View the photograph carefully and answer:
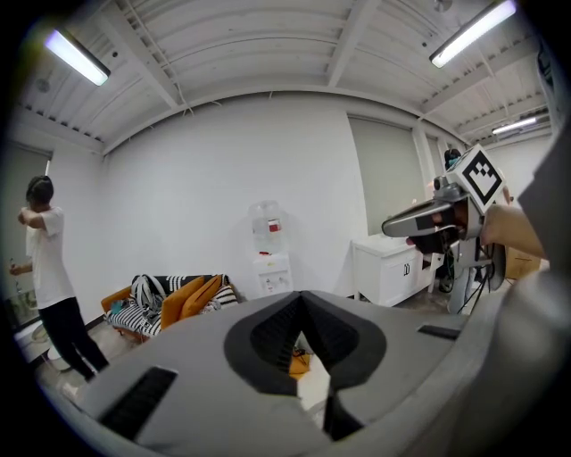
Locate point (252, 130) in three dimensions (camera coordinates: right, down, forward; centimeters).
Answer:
(-44.9, -104.3, 129.4)

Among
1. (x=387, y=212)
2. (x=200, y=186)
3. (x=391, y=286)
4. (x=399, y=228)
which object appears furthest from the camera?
(x=387, y=212)

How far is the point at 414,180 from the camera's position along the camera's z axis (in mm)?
1721

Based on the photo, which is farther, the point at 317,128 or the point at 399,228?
the point at 317,128

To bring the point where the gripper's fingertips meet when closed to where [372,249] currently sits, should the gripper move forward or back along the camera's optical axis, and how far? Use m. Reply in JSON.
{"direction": "forward", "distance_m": 0.970}

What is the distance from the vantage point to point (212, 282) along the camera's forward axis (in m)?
1.051

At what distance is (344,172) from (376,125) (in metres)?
1.222

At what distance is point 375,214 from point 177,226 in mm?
2372

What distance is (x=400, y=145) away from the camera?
1691 mm

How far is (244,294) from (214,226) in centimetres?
81.0

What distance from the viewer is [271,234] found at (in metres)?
1.081

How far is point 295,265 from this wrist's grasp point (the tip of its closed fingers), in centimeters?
132.6

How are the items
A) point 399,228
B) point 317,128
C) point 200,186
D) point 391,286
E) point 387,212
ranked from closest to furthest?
point 399,228 < point 391,286 < point 200,186 < point 317,128 < point 387,212

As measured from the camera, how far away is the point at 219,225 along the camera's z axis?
1.285 metres

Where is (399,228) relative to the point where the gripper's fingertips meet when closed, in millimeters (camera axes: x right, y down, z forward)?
(144, -46, 54)

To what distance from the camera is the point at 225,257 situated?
1.298 m

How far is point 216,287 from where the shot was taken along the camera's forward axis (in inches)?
41.77

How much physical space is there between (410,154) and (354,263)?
2.149m

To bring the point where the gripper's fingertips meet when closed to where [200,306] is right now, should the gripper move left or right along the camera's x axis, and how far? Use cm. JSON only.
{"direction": "left", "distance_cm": 68.3}

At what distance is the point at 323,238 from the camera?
1.406 meters

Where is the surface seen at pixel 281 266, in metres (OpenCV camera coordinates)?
(-0.093, 0.344, 1.051)

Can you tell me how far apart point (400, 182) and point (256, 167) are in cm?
202.4

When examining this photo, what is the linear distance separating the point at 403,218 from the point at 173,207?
184.6 cm

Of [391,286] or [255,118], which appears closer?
[391,286]

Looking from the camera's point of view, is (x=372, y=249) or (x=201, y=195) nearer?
(x=372, y=249)

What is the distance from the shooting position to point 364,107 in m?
1.449

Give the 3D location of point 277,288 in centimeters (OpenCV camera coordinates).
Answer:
(-13.7, 55.6, 107.9)
